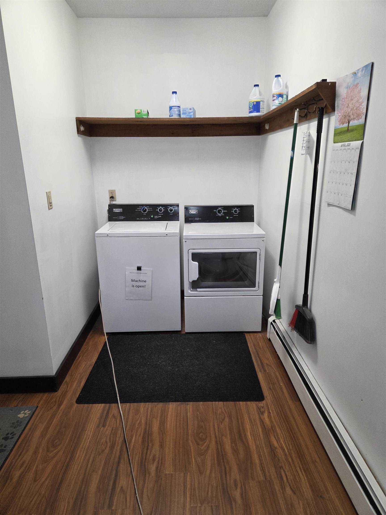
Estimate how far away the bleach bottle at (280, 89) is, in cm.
258.7
